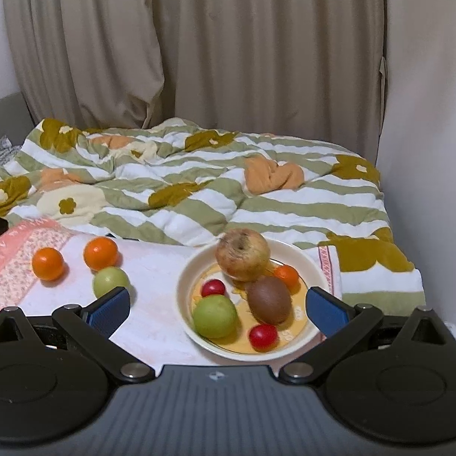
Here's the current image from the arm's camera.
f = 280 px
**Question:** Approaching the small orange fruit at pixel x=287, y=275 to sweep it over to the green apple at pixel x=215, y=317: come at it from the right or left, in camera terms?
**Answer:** right

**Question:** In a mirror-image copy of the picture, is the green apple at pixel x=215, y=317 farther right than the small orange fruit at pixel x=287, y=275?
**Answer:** yes

